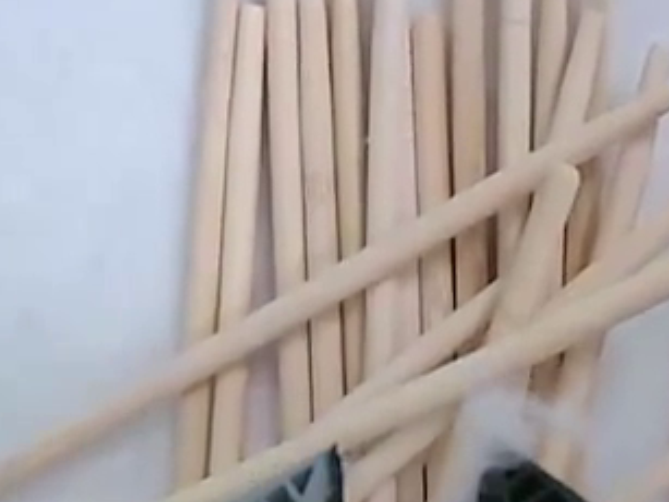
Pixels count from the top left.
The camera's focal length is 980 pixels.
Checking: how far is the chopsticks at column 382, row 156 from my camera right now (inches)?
6.5 in.
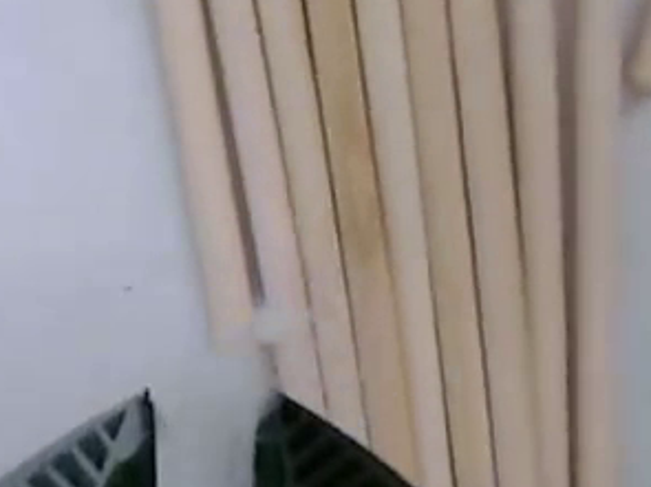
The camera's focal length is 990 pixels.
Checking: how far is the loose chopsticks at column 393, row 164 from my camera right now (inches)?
5.4 in.
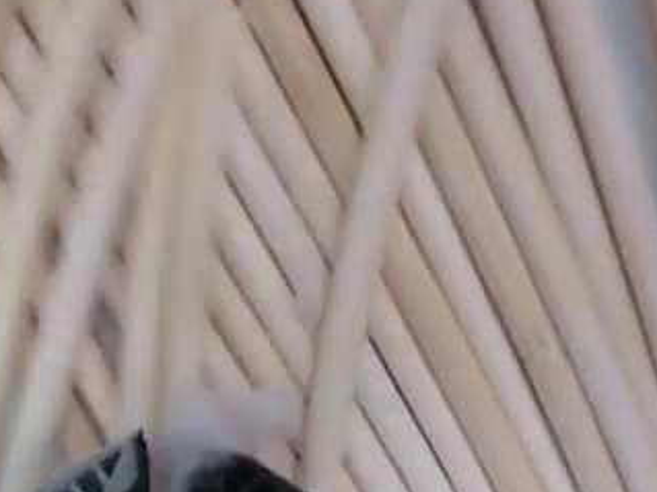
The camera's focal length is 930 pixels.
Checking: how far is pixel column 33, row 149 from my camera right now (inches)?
4.4 in.
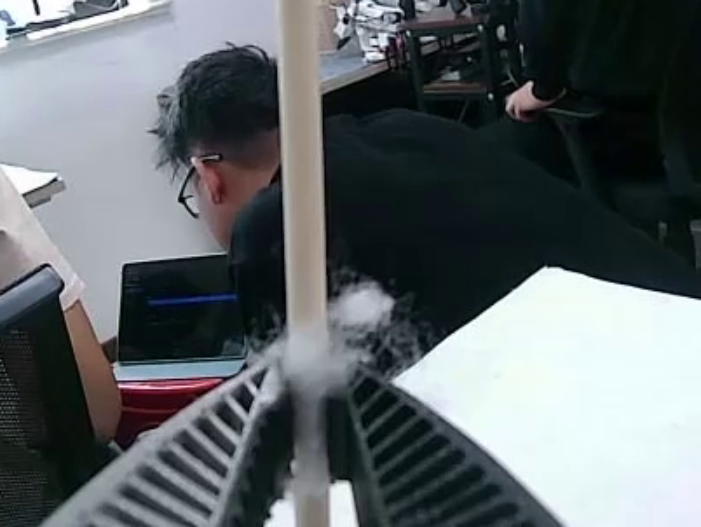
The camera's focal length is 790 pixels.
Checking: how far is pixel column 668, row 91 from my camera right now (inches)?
58.2 in.
